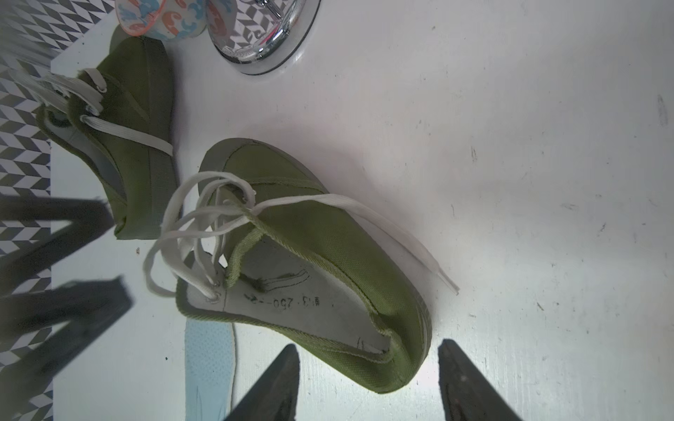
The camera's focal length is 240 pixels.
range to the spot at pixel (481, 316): 16.5 centimetres
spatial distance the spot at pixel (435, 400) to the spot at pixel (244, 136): 28.6 centimetres
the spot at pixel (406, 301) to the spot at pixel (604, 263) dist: 11.9 centimetres
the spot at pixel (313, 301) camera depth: 18.3 centimetres
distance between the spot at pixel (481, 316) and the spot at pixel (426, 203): 8.3 centimetres
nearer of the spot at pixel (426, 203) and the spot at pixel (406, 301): the spot at pixel (406, 301)
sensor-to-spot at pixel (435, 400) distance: 17.5 centimetres
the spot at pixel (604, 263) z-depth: 14.1 centimetres
